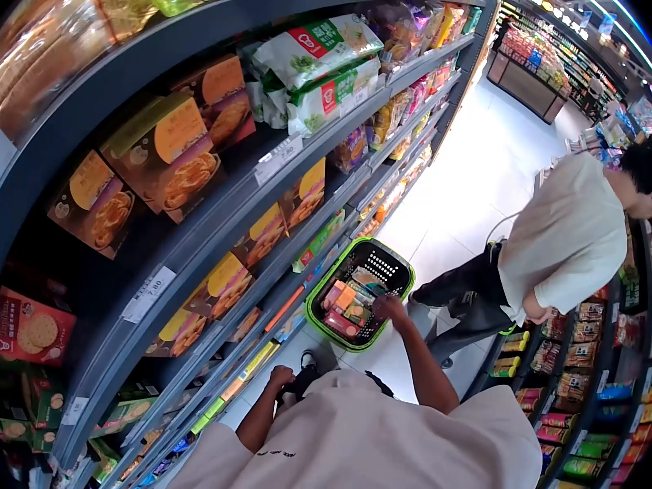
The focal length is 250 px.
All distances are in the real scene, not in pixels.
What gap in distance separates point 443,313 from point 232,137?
5.417ft

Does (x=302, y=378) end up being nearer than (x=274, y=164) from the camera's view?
No

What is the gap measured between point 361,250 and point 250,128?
102.0 cm

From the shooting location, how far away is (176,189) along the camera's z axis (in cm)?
28.8

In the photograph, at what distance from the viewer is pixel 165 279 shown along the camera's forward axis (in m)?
0.282

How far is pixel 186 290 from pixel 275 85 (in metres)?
0.343

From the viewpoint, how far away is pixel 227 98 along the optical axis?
31.2cm

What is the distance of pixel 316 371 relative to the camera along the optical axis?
4.523ft

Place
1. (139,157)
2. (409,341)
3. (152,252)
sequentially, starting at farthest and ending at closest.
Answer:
(409,341), (152,252), (139,157)

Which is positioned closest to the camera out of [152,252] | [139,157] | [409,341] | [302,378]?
[139,157]

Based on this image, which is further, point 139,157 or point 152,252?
point 152,252

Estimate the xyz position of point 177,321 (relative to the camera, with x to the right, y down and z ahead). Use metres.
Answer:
(-0.283, 0.147, 0.402)

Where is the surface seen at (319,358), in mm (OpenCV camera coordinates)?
(-37, 700, 1439)

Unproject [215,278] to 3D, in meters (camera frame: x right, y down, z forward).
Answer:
(-0.201, 0.062, 0.422)

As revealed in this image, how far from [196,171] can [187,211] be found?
0.064 m

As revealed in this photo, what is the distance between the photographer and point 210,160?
0.308 metres

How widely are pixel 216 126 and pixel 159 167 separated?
137 mm

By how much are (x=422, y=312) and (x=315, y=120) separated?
1.523 meters

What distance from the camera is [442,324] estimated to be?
5.021 ft

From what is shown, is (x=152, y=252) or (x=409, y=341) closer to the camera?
(x=152, y=252)

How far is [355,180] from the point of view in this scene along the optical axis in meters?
0.738

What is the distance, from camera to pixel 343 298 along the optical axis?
1.388 metres

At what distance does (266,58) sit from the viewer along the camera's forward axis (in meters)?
0.268
